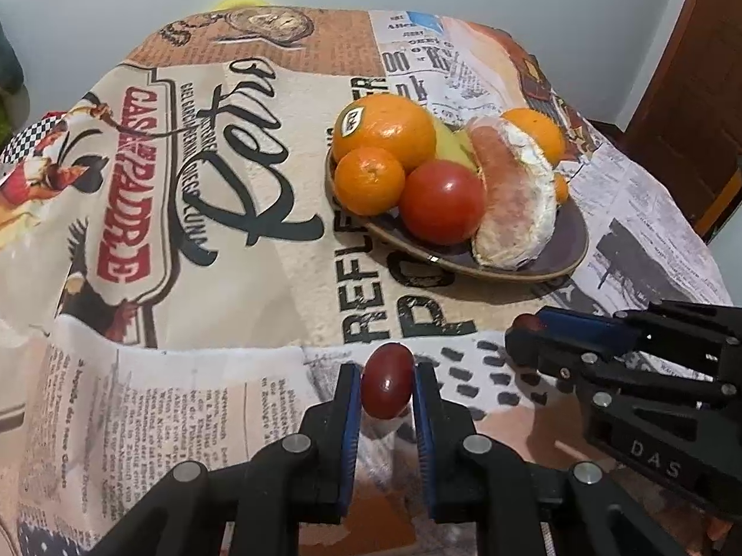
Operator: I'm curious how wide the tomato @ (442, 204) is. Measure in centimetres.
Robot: 4.6 cm.
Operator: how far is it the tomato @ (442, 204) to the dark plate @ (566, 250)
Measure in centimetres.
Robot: 10.3 cm.
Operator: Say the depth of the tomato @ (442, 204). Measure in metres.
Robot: 0.182 m.
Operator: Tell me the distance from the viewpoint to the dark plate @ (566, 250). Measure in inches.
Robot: 8.8 in.
